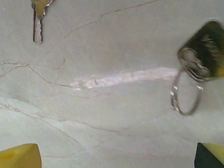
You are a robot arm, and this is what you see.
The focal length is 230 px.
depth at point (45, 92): 13.3cm.
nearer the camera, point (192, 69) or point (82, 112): Point (192, 69).
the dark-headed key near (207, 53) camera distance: 9.3cm.
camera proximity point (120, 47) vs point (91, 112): Point (120, 47).
